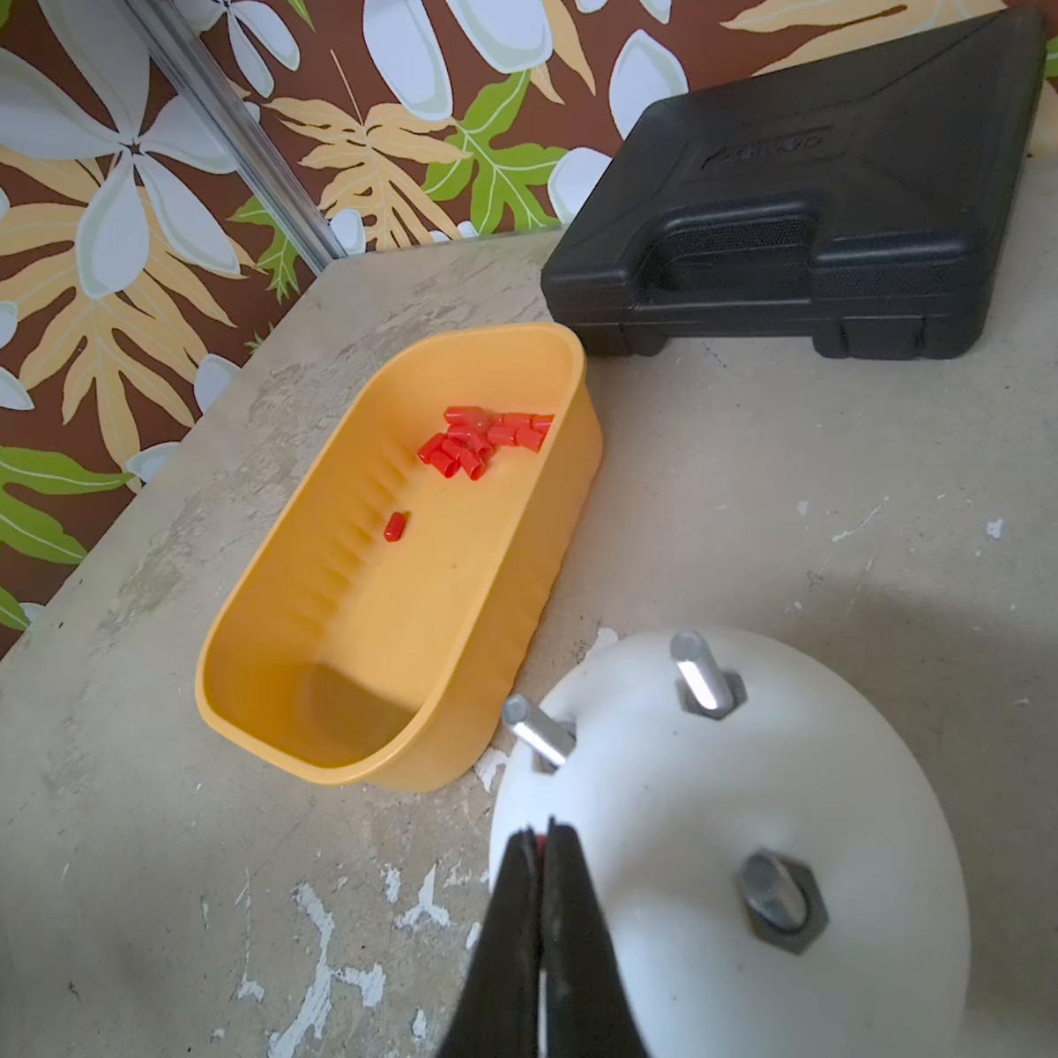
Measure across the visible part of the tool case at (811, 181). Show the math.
Real size ~ 22.7 cm
Endpoints: (601, 178), (1015, 184)
Apparent size = sqrt((1015 - 601)**2 + (184 - 178)**2) = 414 px
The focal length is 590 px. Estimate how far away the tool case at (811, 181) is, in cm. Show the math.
Distance from the camera = focal length * real size / apparent size = 590 * 22.7 / 414 = 32.4 cm
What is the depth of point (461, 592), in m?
0.34
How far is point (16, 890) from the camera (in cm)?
37.3
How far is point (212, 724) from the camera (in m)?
0.27
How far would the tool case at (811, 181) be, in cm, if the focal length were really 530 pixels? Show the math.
Distance from the camera = focal length * real size / apparent size = 530 * 22.7 / 414 = 29.1 cm
